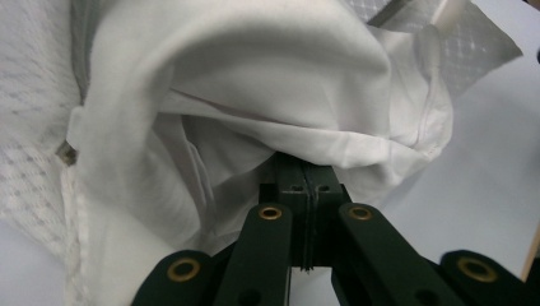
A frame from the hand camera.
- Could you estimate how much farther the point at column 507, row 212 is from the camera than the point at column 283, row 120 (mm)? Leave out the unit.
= 59
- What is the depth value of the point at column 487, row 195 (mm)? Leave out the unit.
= 152
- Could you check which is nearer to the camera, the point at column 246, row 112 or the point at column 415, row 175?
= point at column 246, row 112
